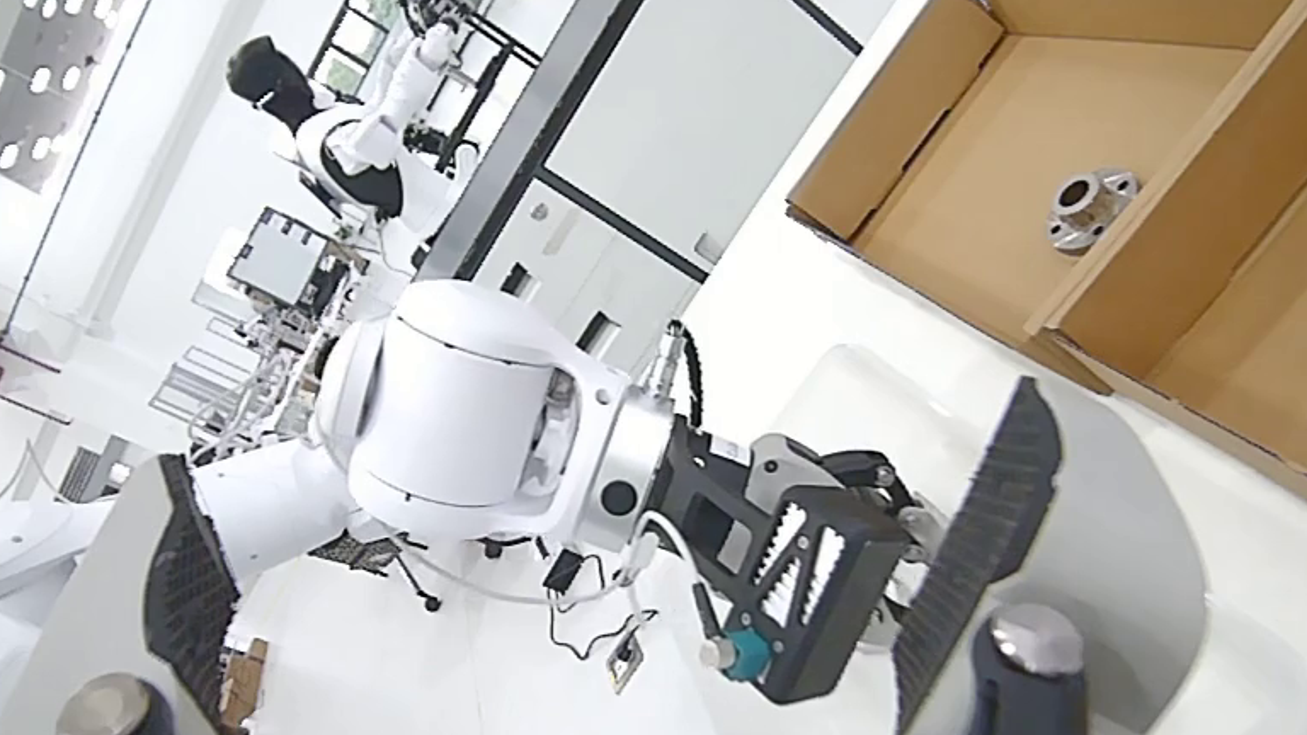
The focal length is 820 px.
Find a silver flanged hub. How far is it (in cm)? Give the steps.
Pixel: (1083, 210)
Edges: (1053, 243), (1116, 169)
Size in the image = sqrt((1116 - 1053)^2 + (243 - 169)^2) = 97 px
Physical size ≈ 5.4 cm
Depth = focal length * physical size / size in the image = 820 * 5.4 / 97 = 45.6 cm
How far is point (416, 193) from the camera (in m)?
1.93
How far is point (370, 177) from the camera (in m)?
1.81
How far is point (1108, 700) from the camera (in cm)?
7.8
